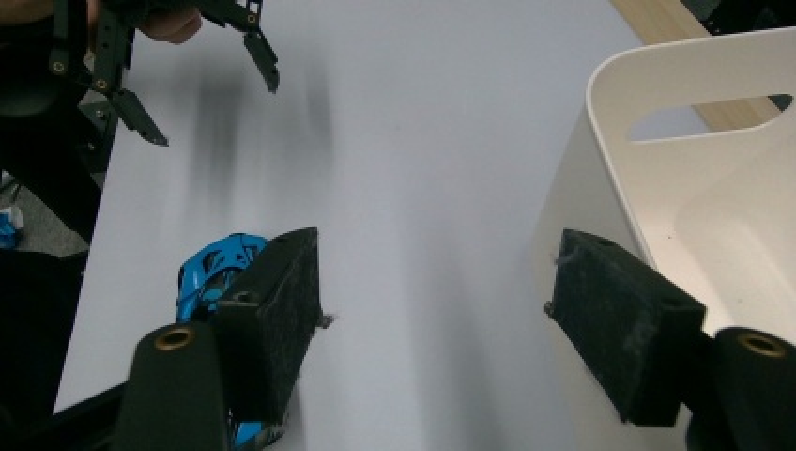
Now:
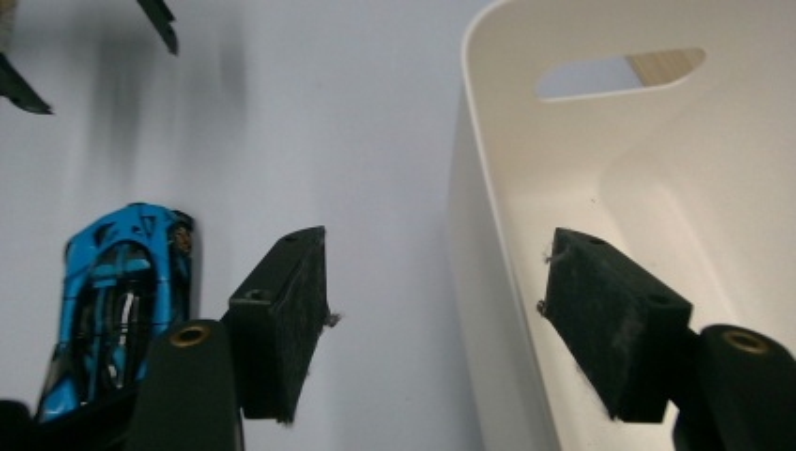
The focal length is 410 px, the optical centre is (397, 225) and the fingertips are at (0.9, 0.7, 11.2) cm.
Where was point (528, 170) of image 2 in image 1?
[607, 204]
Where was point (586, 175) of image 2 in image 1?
[664, 213]
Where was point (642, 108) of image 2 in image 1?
[726, 149]
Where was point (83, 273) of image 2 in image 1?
[194, 297]
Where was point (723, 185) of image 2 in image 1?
out of view
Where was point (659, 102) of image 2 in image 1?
[743, 144]
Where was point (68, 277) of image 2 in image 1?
[181, 300]
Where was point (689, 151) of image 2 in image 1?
[773, 191]
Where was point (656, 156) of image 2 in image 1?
[735, 196]
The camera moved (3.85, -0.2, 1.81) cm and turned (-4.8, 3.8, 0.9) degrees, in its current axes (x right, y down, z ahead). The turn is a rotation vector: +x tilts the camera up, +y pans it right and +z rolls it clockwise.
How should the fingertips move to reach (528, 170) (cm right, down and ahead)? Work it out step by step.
Match in image 1: (607, 204)
Lens distortion: small
Corrected for the turn = (607, 204) rotated by (4.8, -3.8, -0.9) degrees = (575, 167)
Shift in x = 575 − 528 = 47 px
Pixels from centre = 575 − 397 = 178 px
Depth = (focal length × move right − pixels from centre × move ahead) / shift = (410 × 3.85 − 178 × 1.81) / 47 = (1578.5 − 322.18) / 47 = 1256.32 / 47 = 26.7 cm
Right of the camera = (x − centre x) × depth / focal length = (528 − 397) × 26.7 / 410 = 8.5 cm
Down from the camera = (y − centre y) × depth / focal length = (170 − 225) × 26.7 / 410 = -3.6 cm
From the fingertips = (right, down, depth) − fingertips = (8.5, -3.6, 26.7) − (0.9, 0.7, 11.2) = (7.6, -4.3, 15.5) cm
Between the fingers? no
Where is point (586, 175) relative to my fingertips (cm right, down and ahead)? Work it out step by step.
Match in image 1: (664, 213)
Lens distortion: small
Corrected for the turn = (664, 213) rotated by (4.8, -3.8, -0.9) degrees = (628, 176)
Shift in x = 628 − 586 = 42 px
Pixels from centre = 628 − 397 = 231 px
Depth = (focal length × move right − pixels from centre × move ahead) / shift = (410 × 3.85 − 231 × 1.81) / 42 = (1578.5 − 418.11) / 42 = 1160.39 / 42 = 27.6 cm
Right of the camera = (x − centre x) × depth / focal length = (586 − 397) × 27.6 / 410 = 12.7 cm
Down from the camera = (y − centre y) × depth / focal length = (175 − 225) × 27.6 / 410 = -3.4 cm
From the fingertips = (right, down, depth) − fingertips = (12.7, -3.4, 27.6) − (0.9, 0.7, 11.2) = (11.8, -4.1, 16.4) cm
Between the fingers? no
